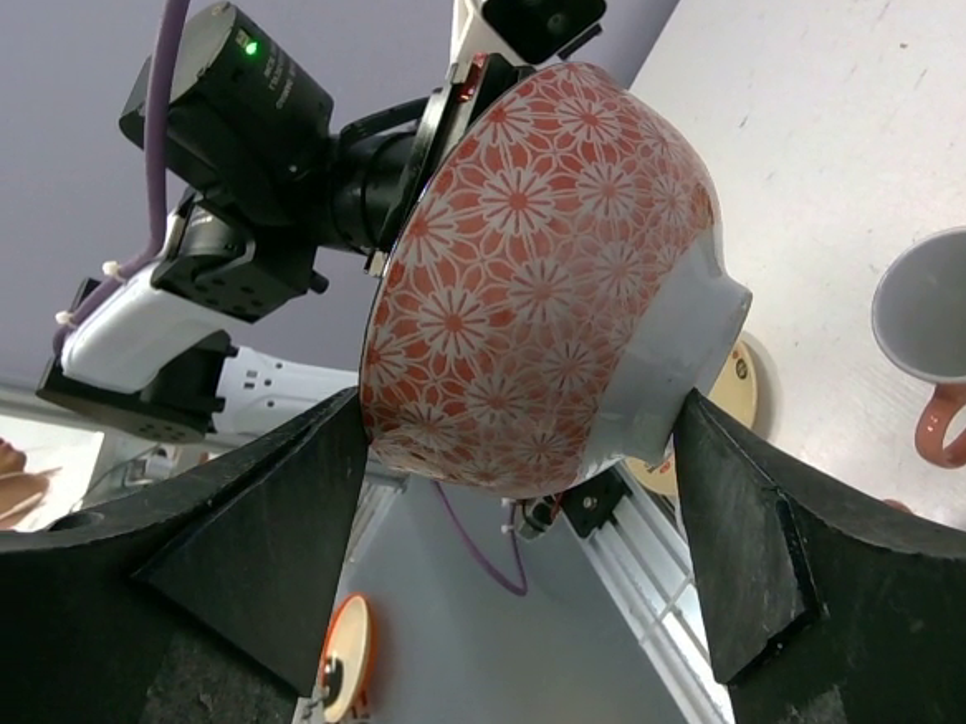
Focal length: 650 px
Which side edge of the image, left or right, would the mug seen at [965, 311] reach if pushed sideways along the longest route out? Answer: Left.
Suppose the mug gets bumped leftward in the photo. Does that move it toward the centre? Answer: Yes.
Say someone nudges the tan plate seen at [733, 394] straight toward the middle of the picture. Would it slide right or left? Answer: Left.
